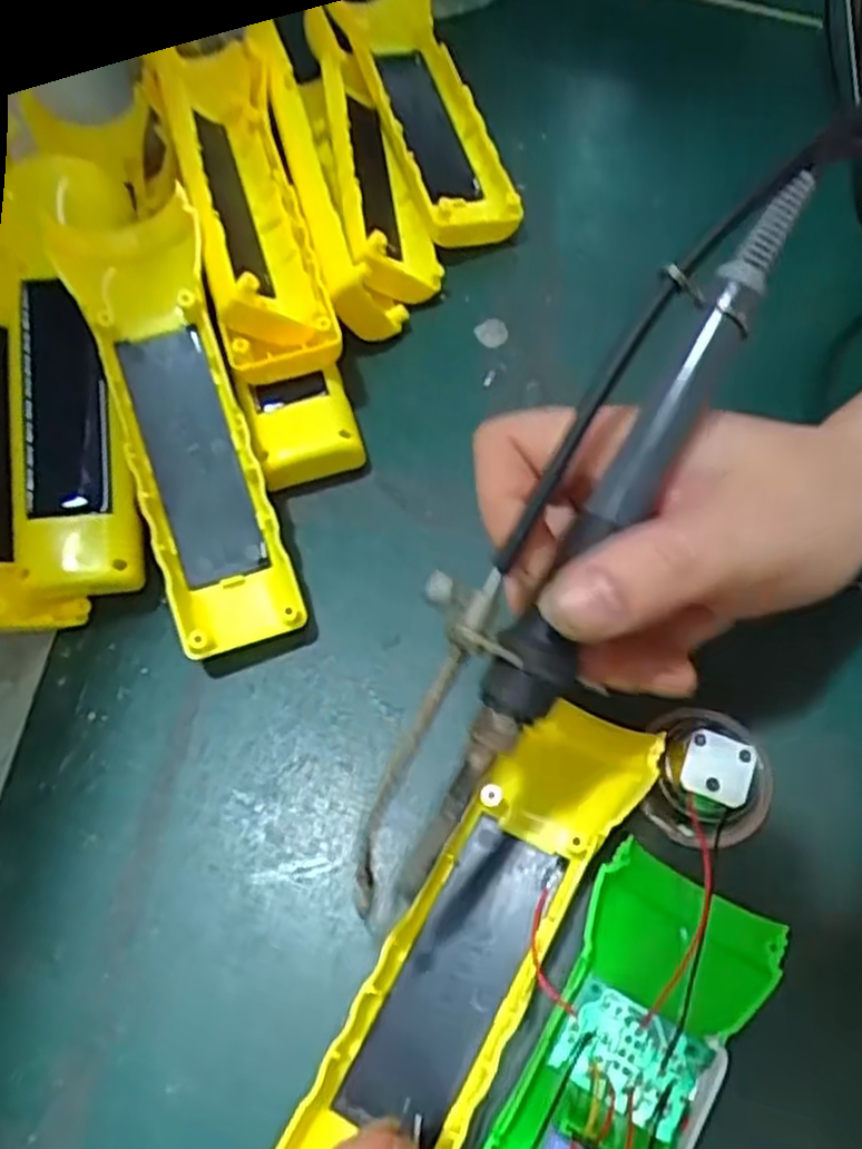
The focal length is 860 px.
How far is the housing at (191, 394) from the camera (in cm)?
30.7
